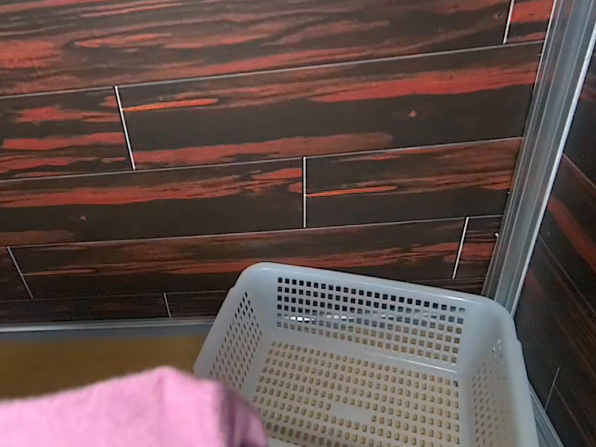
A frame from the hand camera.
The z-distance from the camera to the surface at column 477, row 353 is 66.3 centimeters.
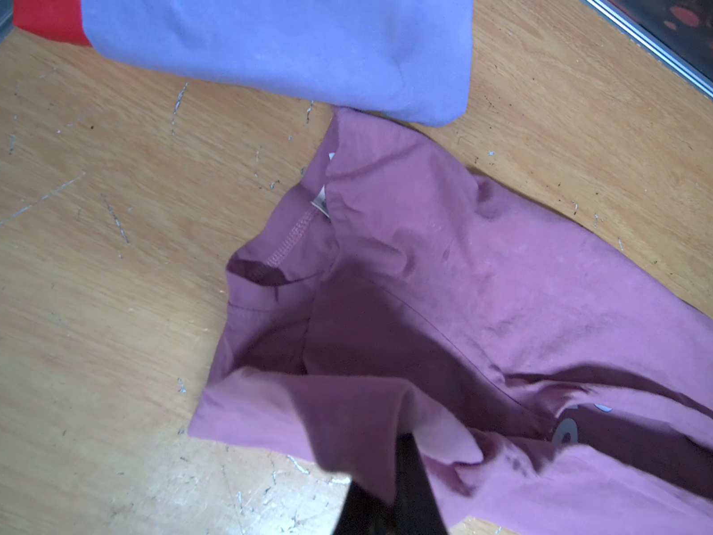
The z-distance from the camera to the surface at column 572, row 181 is 25.0 centimeters.
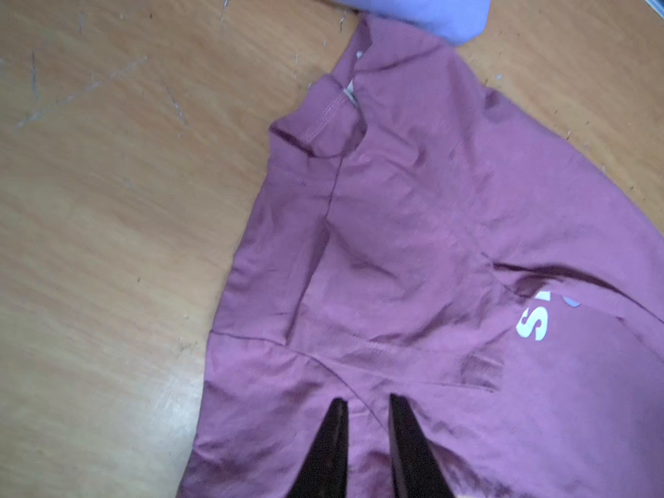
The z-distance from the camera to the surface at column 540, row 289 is 22.8 centimeters.
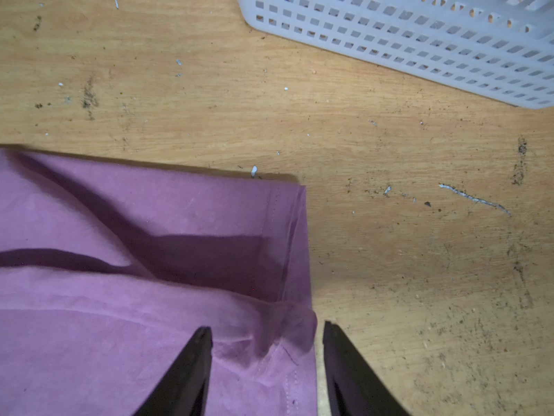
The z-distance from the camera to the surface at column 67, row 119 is 16.7 centimeters.
